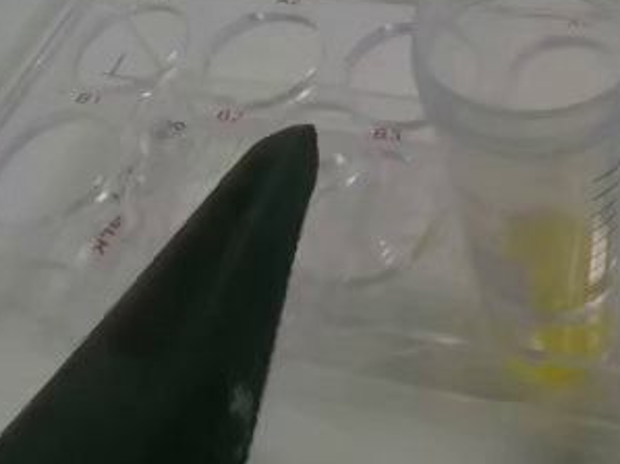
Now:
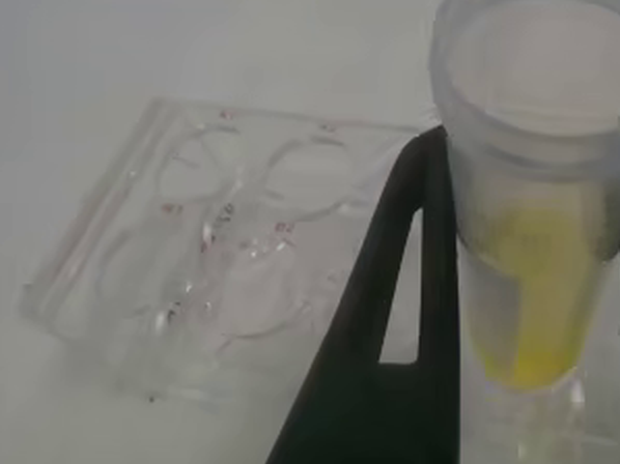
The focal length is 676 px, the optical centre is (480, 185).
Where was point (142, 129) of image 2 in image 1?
[56, 10]
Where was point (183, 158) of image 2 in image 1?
[107, 42]
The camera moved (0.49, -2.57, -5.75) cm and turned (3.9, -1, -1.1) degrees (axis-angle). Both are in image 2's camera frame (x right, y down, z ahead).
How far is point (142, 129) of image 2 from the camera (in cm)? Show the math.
Match in image 1: (56, 10)
Lens distortion: small
Corrected for the turn = (56, 10) rotated by (-3.9, 1, 1.1) degrees = (81, 52)
Shift in y = 52 - 129 = -77 px
Pixels from centre = 52 - 185 = -133 px
Depth = (focal length × move down - pixels from centre × move ahead) / shift = (676 × (-2.57) - (-133) × (-5.75)) / (-77) = (-1737.32 - 764.75) / (-77) = -2502.07 / (-77) = 32.5 cm
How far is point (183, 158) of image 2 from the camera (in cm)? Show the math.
Match in image 1: (107, 42)
Lens distortion: small
Corrected for the turn = (107, 42) rotated by (-3.9, 1, 1.1) degrees = (129, 84)
Shift in y = 84 - 158 = -74 px
Pixels from centre = 84 - 185 = -101 px
Depth = (focal length × move down - pixels from centre × move ahead) / shift = (676 × (-2.57) - (-101) × (-5.75)) / (-74) = (-1737.32 - 580.75) / (-74) = -2318.07 / (-74) = 31.3 cm
